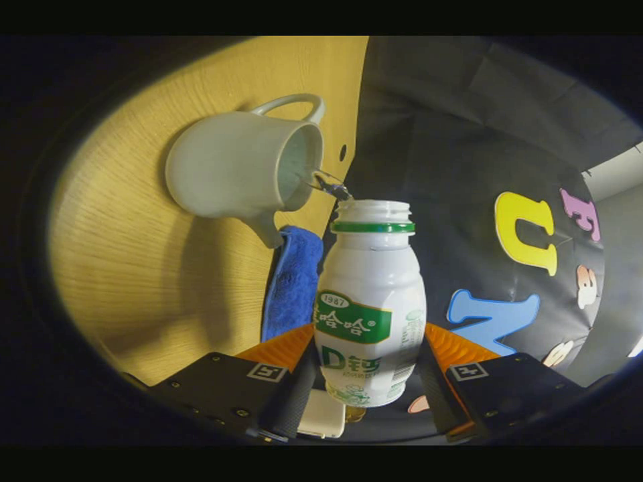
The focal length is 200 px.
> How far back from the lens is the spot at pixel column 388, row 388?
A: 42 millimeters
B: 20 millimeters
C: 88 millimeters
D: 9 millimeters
C: 88 millimeters
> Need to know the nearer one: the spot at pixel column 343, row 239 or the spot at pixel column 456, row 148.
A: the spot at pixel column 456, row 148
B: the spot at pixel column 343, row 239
B: the spot at pixel column 343, row 239
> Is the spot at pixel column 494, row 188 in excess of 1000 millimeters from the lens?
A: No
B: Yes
A: No
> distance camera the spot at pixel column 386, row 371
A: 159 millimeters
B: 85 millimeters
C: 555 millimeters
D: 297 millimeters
B: 85 millimeters
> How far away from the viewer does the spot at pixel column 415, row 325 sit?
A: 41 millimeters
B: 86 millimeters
B: 86 millimeters
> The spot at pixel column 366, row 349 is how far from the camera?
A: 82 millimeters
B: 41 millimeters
A: 82 millimeters
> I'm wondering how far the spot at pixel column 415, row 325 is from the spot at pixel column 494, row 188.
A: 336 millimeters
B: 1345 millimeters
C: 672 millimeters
C: 672 millimeters
